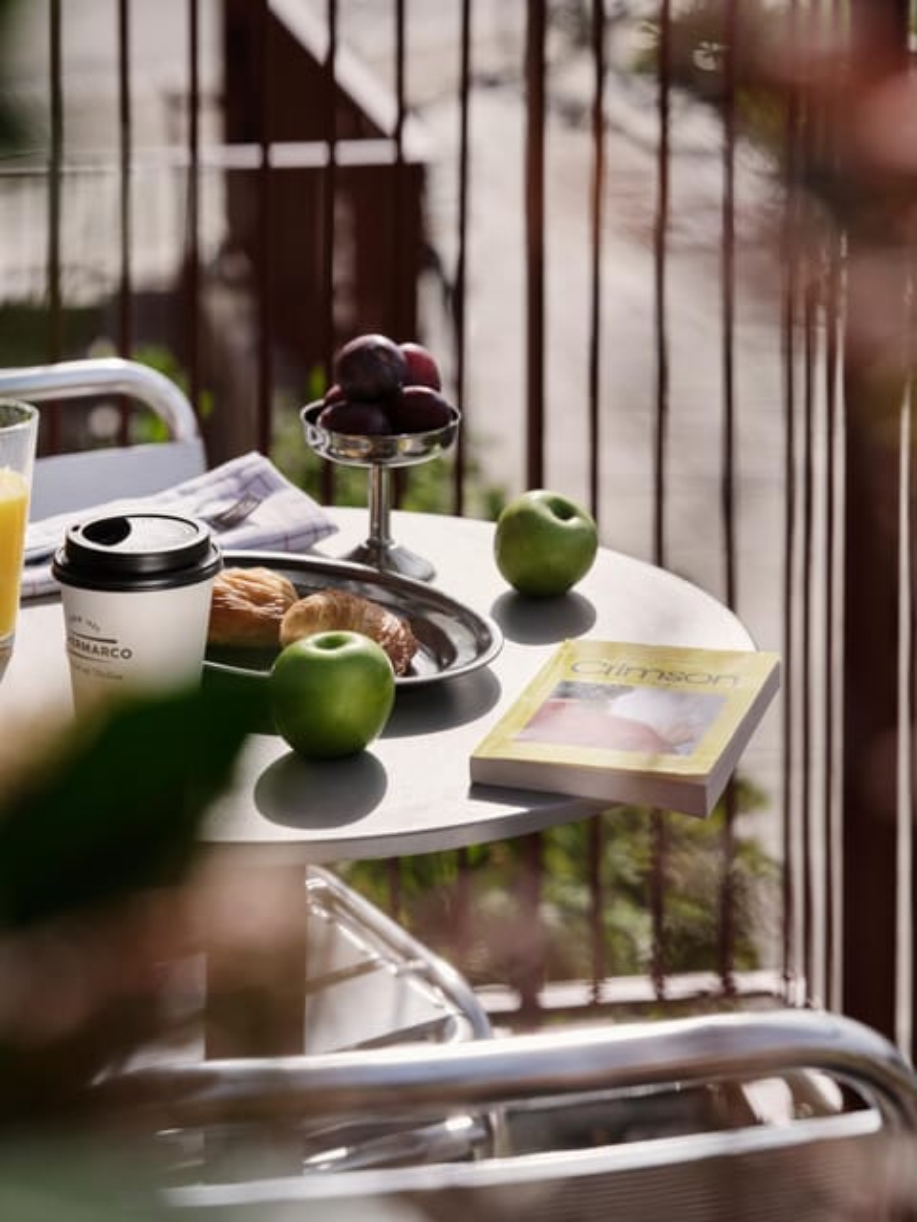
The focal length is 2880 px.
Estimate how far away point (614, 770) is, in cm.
161.1
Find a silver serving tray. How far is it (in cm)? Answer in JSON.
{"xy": [404, 594], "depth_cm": 190.6}
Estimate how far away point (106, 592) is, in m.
1.594
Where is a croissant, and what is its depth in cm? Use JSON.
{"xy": [350, 621], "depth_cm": 175.1}
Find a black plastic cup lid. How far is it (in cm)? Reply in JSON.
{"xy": [136, 552], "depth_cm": 159.7}
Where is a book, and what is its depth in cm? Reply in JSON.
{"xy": [631, 722], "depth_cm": 168.8}
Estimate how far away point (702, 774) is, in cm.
157.9
